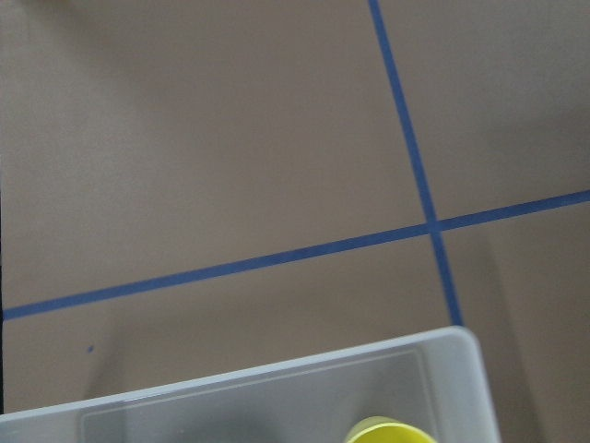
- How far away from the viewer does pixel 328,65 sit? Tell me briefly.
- Measured from the camera, pixel 328,65 is 42 centimetres away.
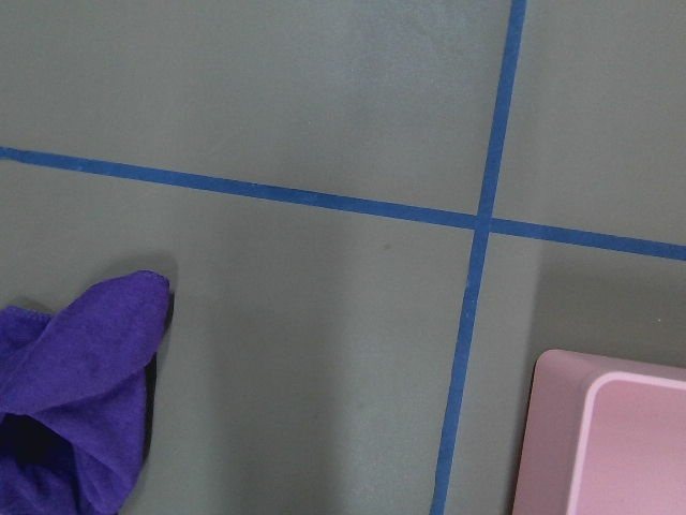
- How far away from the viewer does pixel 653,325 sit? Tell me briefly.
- Measured from the camera, pixel 653,325 is 33 centimetres away.
